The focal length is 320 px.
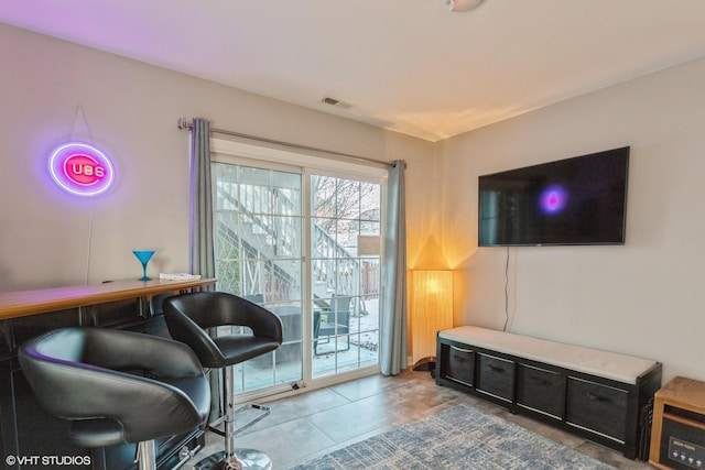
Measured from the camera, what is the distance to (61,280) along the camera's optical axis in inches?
76.9

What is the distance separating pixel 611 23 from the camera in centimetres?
182

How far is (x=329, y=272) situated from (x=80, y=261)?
1900 mm

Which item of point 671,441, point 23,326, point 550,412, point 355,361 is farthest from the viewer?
point 355,361

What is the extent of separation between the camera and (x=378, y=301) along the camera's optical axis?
3539 millimetres

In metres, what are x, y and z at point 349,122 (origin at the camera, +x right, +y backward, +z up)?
(-0.03, -3.23, 1.12)

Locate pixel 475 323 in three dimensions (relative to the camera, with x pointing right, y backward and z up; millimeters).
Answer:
(1313, -3463, -942)

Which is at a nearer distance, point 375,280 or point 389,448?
point 389,448

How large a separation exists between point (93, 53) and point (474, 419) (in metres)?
3.71

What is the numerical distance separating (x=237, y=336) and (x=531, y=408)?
2298 mm

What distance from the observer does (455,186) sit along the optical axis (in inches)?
146

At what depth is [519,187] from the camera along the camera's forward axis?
9.91ft

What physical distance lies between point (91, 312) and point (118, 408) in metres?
0.93

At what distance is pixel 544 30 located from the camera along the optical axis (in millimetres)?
1883

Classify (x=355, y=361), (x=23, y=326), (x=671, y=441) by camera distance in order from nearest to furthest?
1. (x=23, y=326)
2. (x=671, y=441)
3. (x=355, y=361)

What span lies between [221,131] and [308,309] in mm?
1716

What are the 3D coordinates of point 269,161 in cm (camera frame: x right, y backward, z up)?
(-73, -283, 64)

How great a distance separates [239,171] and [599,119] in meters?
2.96

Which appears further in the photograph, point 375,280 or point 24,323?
point 375,280

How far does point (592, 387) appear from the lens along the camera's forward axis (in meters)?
2.22

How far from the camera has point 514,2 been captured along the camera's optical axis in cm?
167

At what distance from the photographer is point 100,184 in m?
2.08

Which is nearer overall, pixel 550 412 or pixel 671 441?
pixel 671 441
